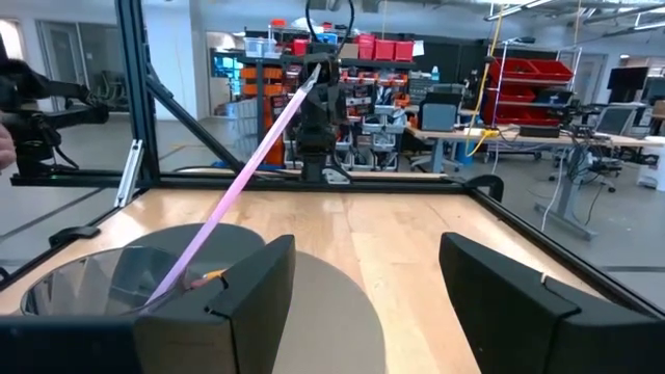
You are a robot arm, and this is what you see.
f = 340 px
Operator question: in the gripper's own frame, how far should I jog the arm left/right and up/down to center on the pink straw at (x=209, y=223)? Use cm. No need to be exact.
Left by 9cm and down by 4cm
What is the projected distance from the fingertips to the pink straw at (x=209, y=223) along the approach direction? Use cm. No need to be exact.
10cm
